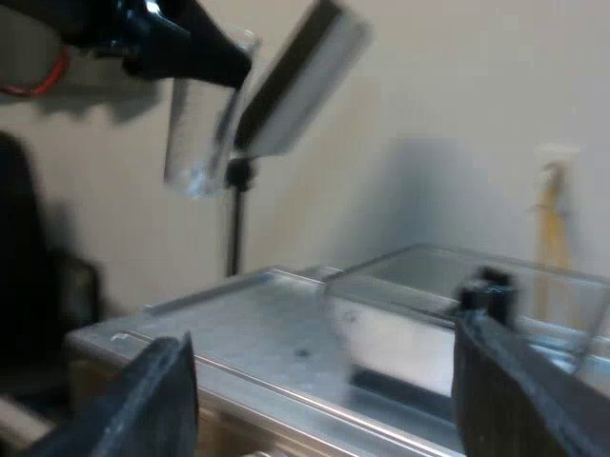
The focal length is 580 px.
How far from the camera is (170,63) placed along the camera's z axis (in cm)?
31.8

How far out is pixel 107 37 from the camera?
305 millimetres

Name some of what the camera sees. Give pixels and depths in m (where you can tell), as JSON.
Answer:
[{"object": "measuring glass", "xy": [194, 134]}, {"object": "clear bean hopper", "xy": [457, 277]}, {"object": "thin dark stand", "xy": [235, 218], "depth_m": 1.104}]

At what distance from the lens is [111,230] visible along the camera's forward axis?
5.729ft

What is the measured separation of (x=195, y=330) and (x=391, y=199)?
37.64 inches

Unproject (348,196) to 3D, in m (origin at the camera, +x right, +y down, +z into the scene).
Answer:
(0.081, -0.099, 1.351)

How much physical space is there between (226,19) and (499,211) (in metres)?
0.791

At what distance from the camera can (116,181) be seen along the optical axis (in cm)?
169.6

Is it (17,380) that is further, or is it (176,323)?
(17,380)

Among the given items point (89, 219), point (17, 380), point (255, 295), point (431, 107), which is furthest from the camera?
point (89, 219)

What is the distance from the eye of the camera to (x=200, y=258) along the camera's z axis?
5.126 feet

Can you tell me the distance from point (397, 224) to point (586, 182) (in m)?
0.387

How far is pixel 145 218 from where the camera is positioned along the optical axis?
1.656m

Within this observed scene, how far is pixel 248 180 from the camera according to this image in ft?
3.577

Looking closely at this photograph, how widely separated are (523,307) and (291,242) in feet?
3.556

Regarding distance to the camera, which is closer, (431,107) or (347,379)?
(347,379)

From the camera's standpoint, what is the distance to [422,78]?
1.198m

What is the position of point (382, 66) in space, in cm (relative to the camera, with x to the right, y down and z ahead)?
(14.6, -36.7, 123.9)
